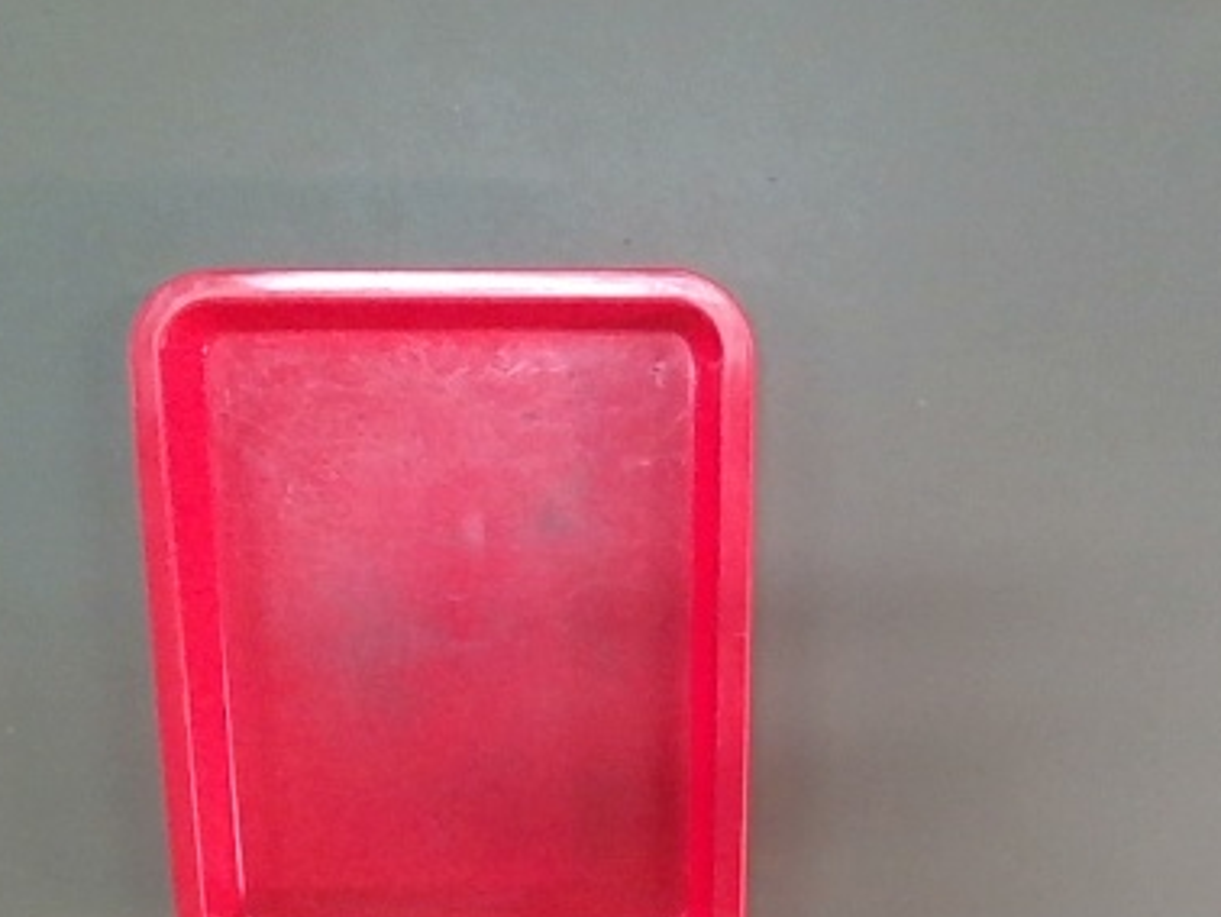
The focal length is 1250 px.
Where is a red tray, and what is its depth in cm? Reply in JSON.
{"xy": [447, 628], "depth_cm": 58.2}
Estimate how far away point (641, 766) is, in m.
0.60
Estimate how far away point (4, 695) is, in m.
0.59
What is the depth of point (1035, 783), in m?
0.60
